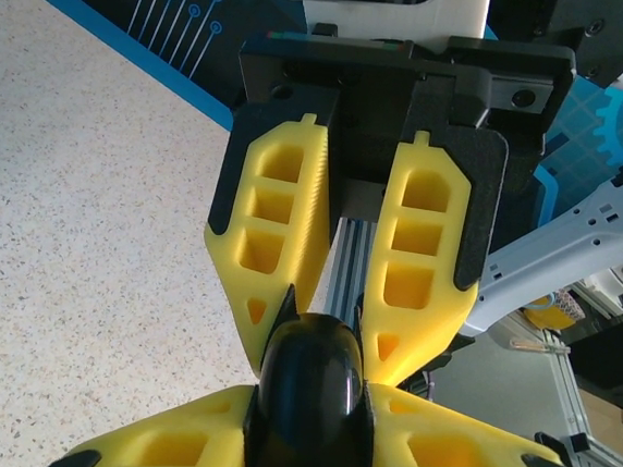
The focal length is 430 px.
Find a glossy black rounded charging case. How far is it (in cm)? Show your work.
Pixel: (308, 416)
Edges: (258, 413), (356, 414)
Size in the image = sqrt((356 - 258)**2 + (414 - 413)**2) = 98 px
Real size ~ 1.7 cm
Depth = focal length * real size / size in the image = 430 * 1.7 / 98 = 7.5 cm
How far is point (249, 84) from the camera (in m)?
0.129
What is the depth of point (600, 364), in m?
2.790
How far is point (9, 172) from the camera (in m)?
0.409
